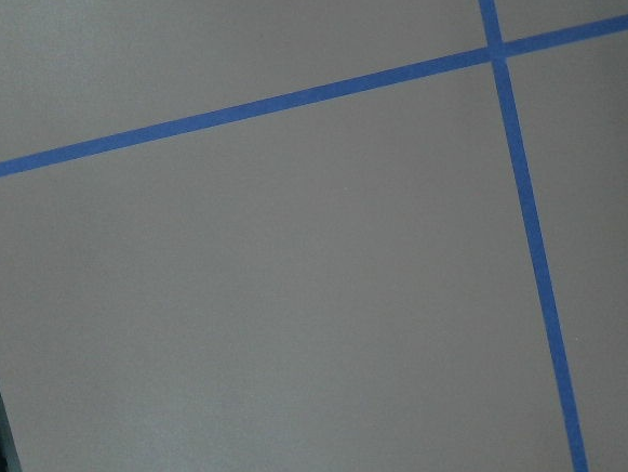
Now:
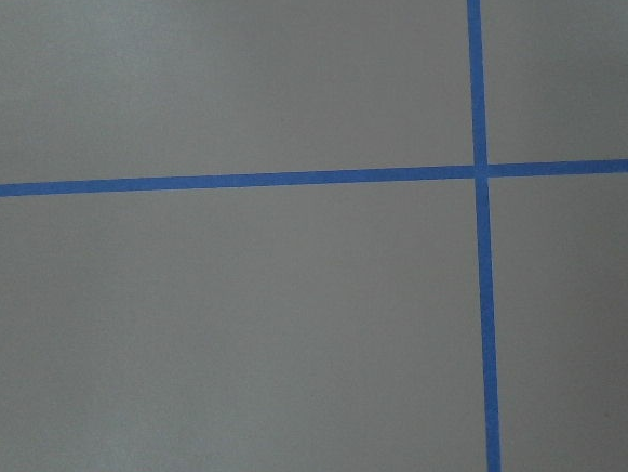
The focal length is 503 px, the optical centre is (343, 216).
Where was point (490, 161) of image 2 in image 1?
[505, 38]
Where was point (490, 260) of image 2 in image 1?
[523, 151]
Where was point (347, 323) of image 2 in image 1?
[377, 250]
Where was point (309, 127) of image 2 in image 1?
[293, 38]
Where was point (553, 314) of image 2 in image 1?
[601, 196]
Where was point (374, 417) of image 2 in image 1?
[425, 344]
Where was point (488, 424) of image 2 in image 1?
[548, 328]
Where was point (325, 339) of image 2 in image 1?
[357, 272]
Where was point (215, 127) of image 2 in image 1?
[185, 59]
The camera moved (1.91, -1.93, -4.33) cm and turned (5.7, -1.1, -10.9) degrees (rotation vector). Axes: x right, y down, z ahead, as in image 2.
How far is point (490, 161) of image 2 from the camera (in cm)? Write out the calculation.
In image 1: (505, 38)
Lens distortion: small
With the camera's turn undone = (505, 38) rotated by (-5.7, 1.1, 10.9) degrees = (537, 125)
Shift in x = 537 - 490 = 47 px
Pixels from centre = 537 - 343 = 194 px
Depth = (focal length * move right - pixels from centre * move ahead) / shift = (503 * 1.91 - 194 * (-4.33)) / 47 = (960.73 - (-840.02)) / 47 = 1800.75 / 47 = 38.3 cm
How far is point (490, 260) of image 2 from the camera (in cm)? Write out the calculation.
In image 1: (523, 151)
Lens distortion: small
With the camera's turn undone = (523, 151) rotated by (-5.7, 1.1, 10.9) degrees = (537, 237)
Shift in x = 537 - 490 = 47 px
Pixels from centre = 537 - 343 = 194 px
Depth = (focal length * move right - pixels from centre * move ahead) / shift = (503 * 1.91 - 194 * (-4.33)) / 47 = (960.73 - (-840.02)) / 47 = 1800.75 / 47 = 38.3 cm
